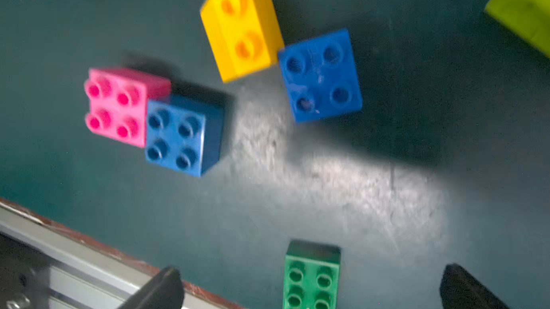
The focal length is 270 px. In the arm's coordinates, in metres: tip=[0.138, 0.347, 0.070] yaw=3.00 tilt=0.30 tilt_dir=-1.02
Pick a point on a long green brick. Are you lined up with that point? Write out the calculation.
Long green brick: at (310, 298)
Where the gripper would land: (325, 202)
Error right in the picture ≈ -0.007 m
Error up in the picture ≈ -0.055 m
Picture right, in the arm's axes = (cos(yaw), sin(yaw)) = (cos(3.00), sin(3.00)) = (-0.990, 0.141)
Picture up, in the arm's axes = (-sin(yaw), cos(yaw)) = (-0.141, -0.990)
Move = error right * picture right + error up * picture up = -0.007 * (-0.990, 0.141) + (-0.055) * (-0.141, -0.990) = (0.015, 0.053) m
Target = tip + move = (0.138, 0.347) + (0.015, 0.053) = (0.153, 0.400) m
Length of the move = sqrt(0.015^2 + 0.053^2) = 0.055 m
Lined up (within 0.02 m)? 0.055 >= 0.02, so no
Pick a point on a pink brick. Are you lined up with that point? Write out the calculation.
Pink brick: at (115, 106)
Where the gripper would land: (325, 202)
Error right in the picture ≈ -0.107 m
Error up in the picture ≈ 0.051 m
Picture right, in the arm's axes = (cos(yaw), sin(yaw)) = (cos(3.00), sin(3.00)) = (-0.990, 0.141)
Picture up, in the arm's axes = (-sin(yaw), cos(yaw)) = (-0.141, -0.990)
Move = error right * picture right + error up * picture up = -0.107 * (-0.990, 0.141) + 0.051 * (-0.141, -0.990) = (0.099, -0.066) m
Target = tip + move = (0.138, 0.347) + (0.099, -0.066) = (0.237, 0.281) m
Length of the move = sqrt(0.099^2 + (-0.066)^2) = 0.119 m
Lined up (within 0.02 m)? 0.119 >= 0.02, so no
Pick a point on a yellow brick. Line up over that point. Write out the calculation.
Yellow brick: at (240, 28)
Where the gripper would land: (325, 202)
Error right in the picture ≈ -0.033 m
Error up in the picture ≈ 0.084 m
Picture right, in the arm's axes = (cos(yaw), sin(yaw)) = (cos(3.00), sin(3.00)) = (-0.990, 0.141)
Picture up, in the arm's axes = (-sin(yaw), cos(yaw)) = (-0.141, -0.990)
Move = error right * picture right + error up * picture up = -0.033 * (-0.990, 0.141) + 0.084 * (-0.141, -0.990) = (0.021, -0.088) m
Target = tip + move = (0.138, 0.347) + (0.021, -0.088) = (0.159, 0.259) m
Length of the move = sqrt(0.021^2 + (-0.088)^2) = 0.090 m
Already lined up (within 0.02 m)? 0.090 >= 0.02, so no
